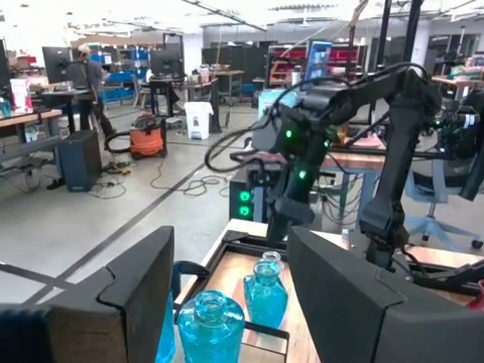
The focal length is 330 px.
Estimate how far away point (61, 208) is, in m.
3.21
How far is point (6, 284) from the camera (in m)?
2.11
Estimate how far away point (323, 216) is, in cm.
273.5
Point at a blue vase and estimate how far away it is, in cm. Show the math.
Position in the image: (211, 314)
Endpoints: (178, 326), (243, 326)
Size in pixels = 243 − 178 = 65 px
Physical size ≈ 6.6 cm
Depth = focal length × physical size / size in pixels = 330 × 6.6 / 65 = 33.5 cm
